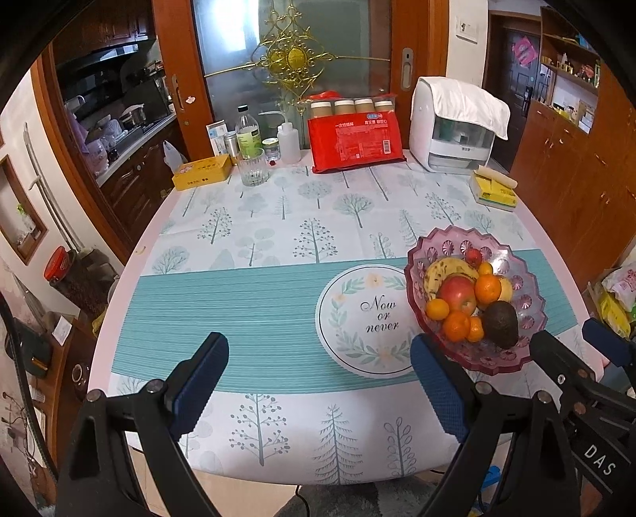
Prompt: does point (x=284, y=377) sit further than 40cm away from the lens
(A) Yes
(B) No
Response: (B)

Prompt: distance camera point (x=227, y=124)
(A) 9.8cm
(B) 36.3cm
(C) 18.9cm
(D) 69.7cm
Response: (D)

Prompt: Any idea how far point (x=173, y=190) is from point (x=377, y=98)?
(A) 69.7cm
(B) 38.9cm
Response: (A)

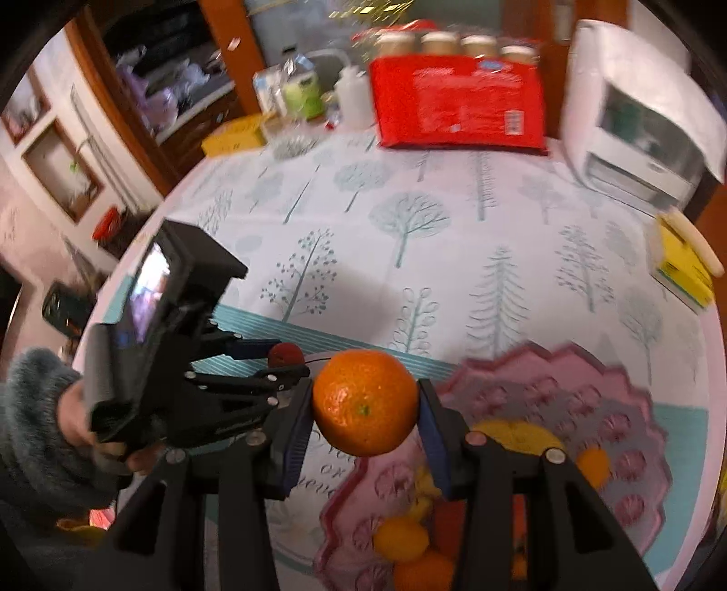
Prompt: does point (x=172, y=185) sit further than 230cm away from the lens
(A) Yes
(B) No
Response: (B)

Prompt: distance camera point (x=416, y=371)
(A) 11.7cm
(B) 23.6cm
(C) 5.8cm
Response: (B)

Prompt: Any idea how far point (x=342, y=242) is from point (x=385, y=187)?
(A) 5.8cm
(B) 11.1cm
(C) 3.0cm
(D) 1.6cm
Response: (B)

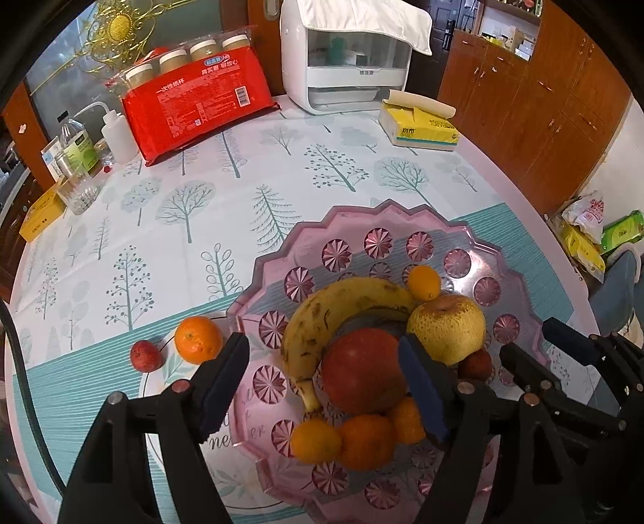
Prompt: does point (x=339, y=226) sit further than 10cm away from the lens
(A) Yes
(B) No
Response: (A)

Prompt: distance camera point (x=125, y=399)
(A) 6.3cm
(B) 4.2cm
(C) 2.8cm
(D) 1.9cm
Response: (A)

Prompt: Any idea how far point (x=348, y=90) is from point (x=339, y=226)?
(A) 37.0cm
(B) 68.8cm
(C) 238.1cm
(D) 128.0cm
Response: (A)

